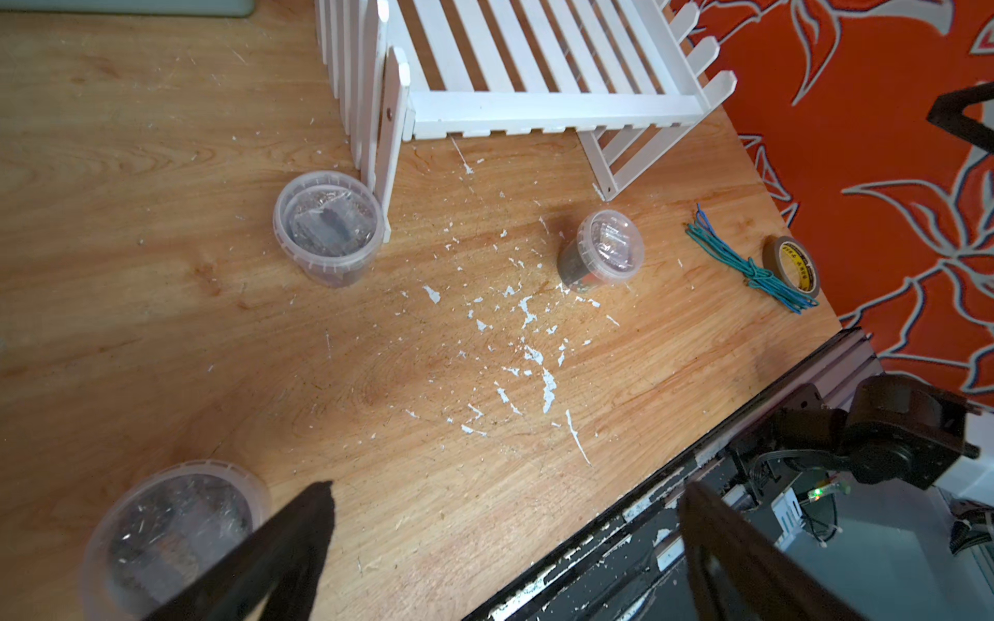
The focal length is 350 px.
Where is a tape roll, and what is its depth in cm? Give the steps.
Pixel: (788, 262)
Endpoints: (767, 242), (820, 286)
Apparent size = sqrt((820 - 767)^2 + (286 - 242)^2) = 69 px
Real size: about 11.0 cm
Distance = focal length * real size / apparent size = 350 * 11.0 / 69 = 55.8 cm
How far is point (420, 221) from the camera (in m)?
0.34
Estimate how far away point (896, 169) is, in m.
0.52
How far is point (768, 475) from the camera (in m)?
0.40
